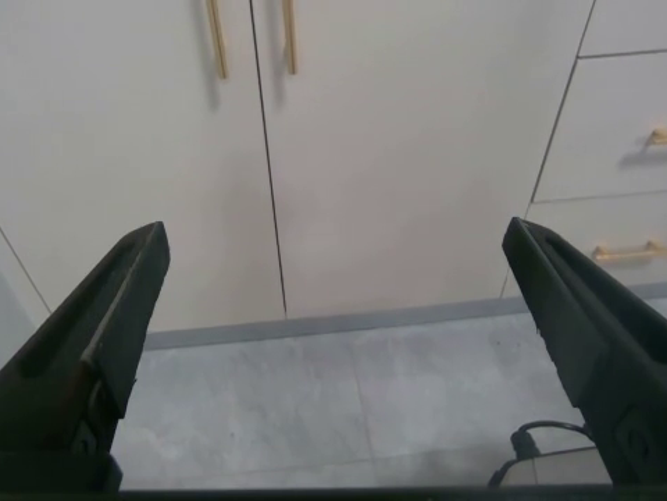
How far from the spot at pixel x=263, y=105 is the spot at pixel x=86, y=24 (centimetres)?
21.5 centimetres

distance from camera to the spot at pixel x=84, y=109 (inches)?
21.1 inches

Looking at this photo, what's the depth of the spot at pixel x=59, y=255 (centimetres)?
67.1 centimetres

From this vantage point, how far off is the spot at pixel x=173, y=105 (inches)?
21.8 inches

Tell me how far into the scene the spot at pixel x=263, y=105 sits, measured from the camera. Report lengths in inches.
22.7 inches

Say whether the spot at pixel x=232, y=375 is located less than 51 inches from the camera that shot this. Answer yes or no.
yes

